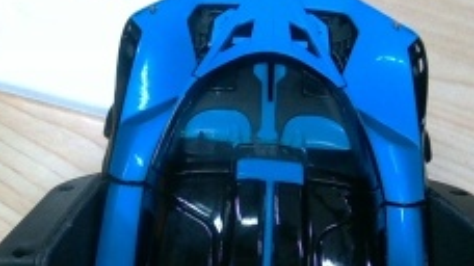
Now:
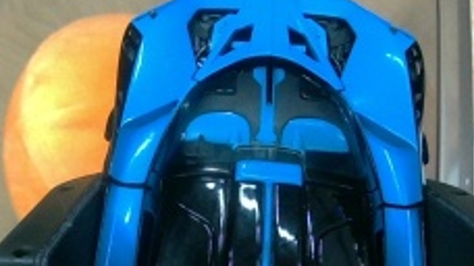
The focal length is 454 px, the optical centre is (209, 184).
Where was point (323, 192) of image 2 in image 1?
moved
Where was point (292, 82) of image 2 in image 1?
moved
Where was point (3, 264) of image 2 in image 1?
on the gripper
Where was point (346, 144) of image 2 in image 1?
moved
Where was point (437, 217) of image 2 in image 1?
on the gripper
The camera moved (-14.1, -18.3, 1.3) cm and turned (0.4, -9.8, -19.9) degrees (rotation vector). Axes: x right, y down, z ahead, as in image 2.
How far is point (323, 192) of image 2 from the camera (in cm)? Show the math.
Match in image 1: it moved, so can't triangulate
Estimated depth ≈ 8.4 cm
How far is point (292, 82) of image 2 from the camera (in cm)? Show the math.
Match in image 1: it moved, so can't triangulate
Estimated depth ≈ 8.9 cm
